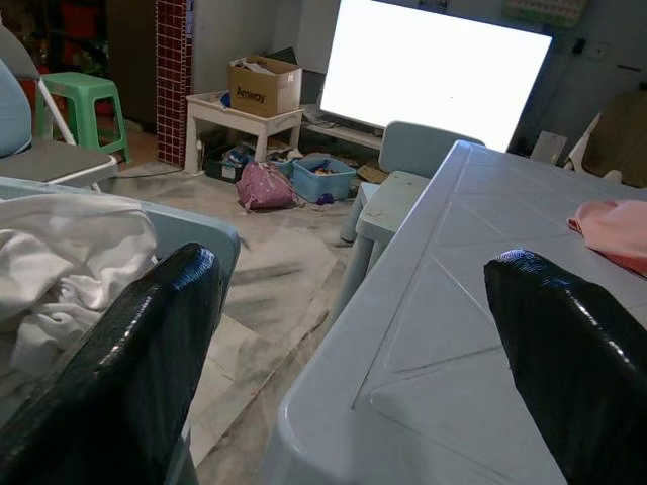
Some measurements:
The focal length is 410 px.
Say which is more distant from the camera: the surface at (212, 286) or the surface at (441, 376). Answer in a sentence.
Of the surface at (212, 286) and the surface at (441, 376), the one farther from the camera is the surface at (441, 376).

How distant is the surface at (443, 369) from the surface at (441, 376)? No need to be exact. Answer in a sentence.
The straight-line distance between the surface at (441, 376) and the surface at (443, 369) is 5 millimetres.

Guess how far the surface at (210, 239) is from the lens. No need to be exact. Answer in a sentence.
The depth at the surface at (210, 239) is 501 millimetres.

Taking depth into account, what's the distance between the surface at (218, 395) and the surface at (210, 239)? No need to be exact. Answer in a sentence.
The real-world distance between the surface at (218, 395) and the surface at (210, 239) is approximately 701 millimetres.

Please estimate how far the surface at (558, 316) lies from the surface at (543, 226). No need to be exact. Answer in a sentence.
In the real scene, the surface at (558, 316) and the surface at (543, 226) are separated by 416 millimetres, point to point.

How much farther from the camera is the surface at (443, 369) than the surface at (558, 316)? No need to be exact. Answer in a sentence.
Relative to the camera, the surface at (443, 369) is deeper than the surface at (558, 316) by 116 millimetres.

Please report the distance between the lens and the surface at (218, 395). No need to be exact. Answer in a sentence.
From where the picture was taken, the surface at (218, 395) is about 1058 millimetres away.

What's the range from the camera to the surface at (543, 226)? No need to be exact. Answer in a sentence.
The distance from the camera to the surface at (543, 226) comes out to 440 millimetres.

